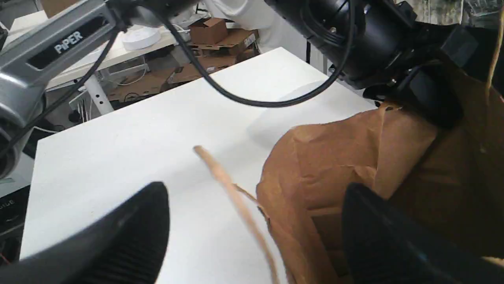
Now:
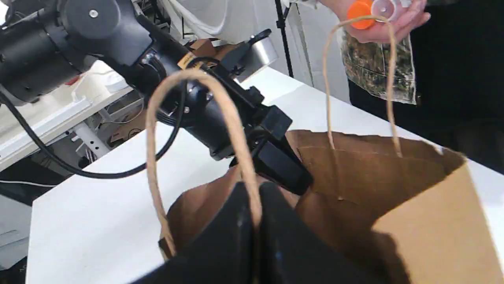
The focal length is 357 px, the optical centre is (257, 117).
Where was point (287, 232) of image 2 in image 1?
on the gripper
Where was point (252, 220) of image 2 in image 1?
on the gripper
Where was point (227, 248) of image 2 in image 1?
on the gripper
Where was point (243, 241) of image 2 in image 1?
on the gripper
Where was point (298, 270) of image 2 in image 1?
on the gripper
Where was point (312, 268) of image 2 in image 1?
on the gripper
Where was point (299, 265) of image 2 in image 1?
on the gripper
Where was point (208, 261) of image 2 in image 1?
on the gripper
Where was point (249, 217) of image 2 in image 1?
on the gripper
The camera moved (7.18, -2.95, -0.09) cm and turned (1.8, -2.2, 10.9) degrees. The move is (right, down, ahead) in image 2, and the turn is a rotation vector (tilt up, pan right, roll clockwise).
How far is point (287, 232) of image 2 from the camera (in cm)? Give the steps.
In image 1: it moves with the camera, so can't triangulate
Depth: about 8.2 cm
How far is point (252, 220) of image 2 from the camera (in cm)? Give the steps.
In image 1: it moves with the camera, so can't triangulate
Depth: about 9.7 cm
